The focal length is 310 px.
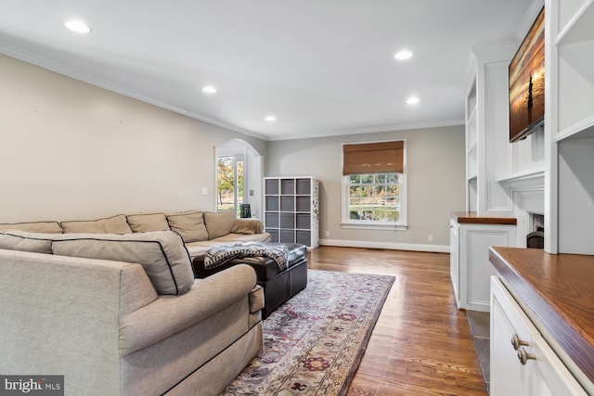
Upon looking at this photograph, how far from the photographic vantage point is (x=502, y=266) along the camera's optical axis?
1.05m

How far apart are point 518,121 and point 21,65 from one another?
13.9ft

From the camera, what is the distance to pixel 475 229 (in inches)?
111

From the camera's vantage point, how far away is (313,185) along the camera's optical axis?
635cm

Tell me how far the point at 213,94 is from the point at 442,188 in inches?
171

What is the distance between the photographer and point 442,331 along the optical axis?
2.52 m

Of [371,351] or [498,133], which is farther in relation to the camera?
[498,133]

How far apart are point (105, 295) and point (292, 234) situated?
17.3ft

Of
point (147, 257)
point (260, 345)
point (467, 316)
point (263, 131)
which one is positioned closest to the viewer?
point (147, 257)

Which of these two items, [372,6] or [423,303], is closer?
[372,6]

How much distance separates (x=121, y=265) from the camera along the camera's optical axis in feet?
4.30

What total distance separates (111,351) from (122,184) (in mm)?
3068

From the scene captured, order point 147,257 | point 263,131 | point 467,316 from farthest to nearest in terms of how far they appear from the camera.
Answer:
point 263,131 > point 467,316 > point 147,257

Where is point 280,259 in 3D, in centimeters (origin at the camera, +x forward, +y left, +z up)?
(297, 16, -59)

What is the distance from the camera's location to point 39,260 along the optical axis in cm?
145

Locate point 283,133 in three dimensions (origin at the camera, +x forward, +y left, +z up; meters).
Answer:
(6.64, 0.29, 1.40)

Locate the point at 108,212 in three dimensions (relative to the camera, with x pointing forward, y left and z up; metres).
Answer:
(3.66, 2.24, -0.18)

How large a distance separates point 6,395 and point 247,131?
211 inches

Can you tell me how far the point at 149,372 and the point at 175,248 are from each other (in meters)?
0.54

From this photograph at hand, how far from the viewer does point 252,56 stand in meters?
2.95

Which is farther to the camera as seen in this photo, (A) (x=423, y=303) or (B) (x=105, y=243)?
(A) (x=423, y=303)

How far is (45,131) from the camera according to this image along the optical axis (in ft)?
10.1

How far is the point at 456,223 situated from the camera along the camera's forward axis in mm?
3094
